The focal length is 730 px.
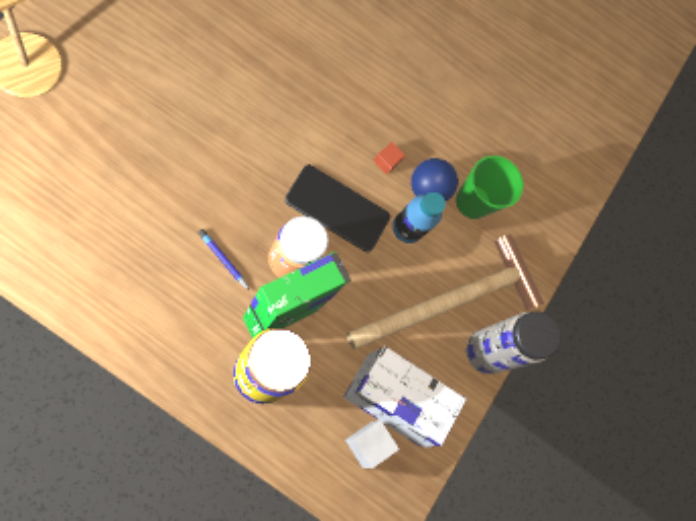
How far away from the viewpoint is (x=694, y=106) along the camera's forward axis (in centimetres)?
227.1

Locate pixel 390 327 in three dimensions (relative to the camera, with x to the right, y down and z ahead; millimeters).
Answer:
(57, 91, 985)

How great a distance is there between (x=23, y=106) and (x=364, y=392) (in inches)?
23.30

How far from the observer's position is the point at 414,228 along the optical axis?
39.09 inches

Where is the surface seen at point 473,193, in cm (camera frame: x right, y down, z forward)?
(17.1, -9.1, 101.1)

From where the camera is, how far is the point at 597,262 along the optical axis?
2.045m

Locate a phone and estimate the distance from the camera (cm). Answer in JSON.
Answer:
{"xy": [337, 207], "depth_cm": 103.0}

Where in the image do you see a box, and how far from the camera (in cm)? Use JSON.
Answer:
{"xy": [404, 398], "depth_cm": 90.8}

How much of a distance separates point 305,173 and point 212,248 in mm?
173

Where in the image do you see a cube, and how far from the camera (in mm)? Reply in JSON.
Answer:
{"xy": [372, 444], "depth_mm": 918}

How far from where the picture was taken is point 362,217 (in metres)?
1.035

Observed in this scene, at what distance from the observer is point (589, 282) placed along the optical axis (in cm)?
202.2

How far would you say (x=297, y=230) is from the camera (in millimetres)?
907

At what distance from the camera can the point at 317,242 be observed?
909 mm

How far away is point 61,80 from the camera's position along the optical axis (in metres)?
0.988
